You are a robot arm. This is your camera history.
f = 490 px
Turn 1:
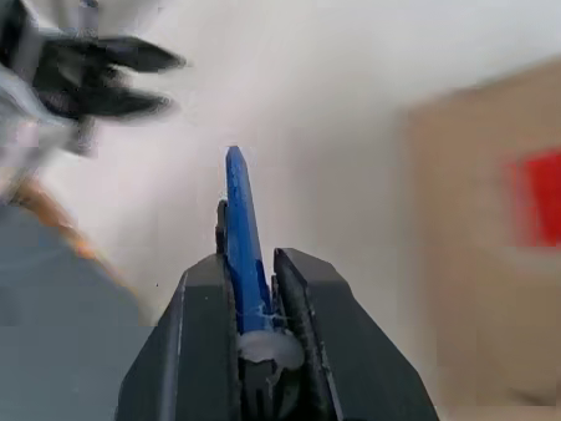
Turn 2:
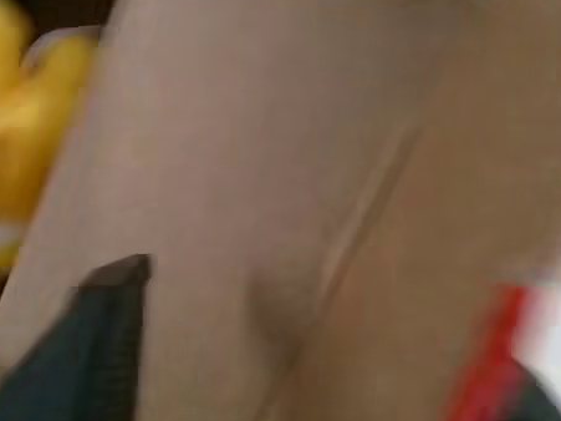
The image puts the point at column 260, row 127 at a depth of fourteen centimetres.
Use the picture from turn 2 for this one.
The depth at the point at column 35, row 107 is sixteen centimetres.
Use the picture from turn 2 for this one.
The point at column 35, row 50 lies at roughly eighteen centimetres from the camera.
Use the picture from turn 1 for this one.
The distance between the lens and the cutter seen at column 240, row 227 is ten centimetres.
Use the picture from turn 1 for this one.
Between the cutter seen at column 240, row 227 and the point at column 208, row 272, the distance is two centimetres.
